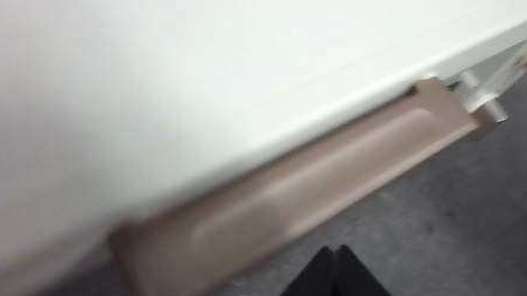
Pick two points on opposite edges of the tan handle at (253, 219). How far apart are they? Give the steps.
True size ≈ 13.3 cm
Endpoints: (129, 280), (469, 113)
Size in pixels = √((469 − 129)² + (280 − 113)²) = 379 px
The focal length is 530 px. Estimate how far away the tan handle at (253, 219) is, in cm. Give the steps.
Depth = focal length × true size / size in pixels = 530 × 13.3 / 379 = 18.6 cm
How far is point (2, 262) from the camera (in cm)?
12.7
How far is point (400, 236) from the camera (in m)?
0.393
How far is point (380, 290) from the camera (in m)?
0.097
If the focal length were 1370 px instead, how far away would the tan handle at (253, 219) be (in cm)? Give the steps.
Depth = focal length × true size / size in pixels = 1370 × 13.3 / 379 = 48.1 cm
